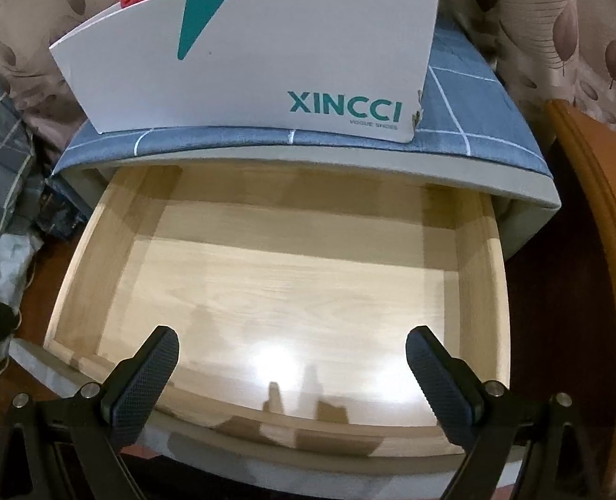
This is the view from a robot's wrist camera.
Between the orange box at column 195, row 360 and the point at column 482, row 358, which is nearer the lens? I can't tell, because I don't see any orange box.
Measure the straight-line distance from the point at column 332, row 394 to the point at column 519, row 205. About 24.2 cm.
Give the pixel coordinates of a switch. The camera can't see the switch from here.
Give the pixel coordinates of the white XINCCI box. column 271, row 66
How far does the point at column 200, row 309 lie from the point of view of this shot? About 28.0 cm.
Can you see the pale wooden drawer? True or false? True.
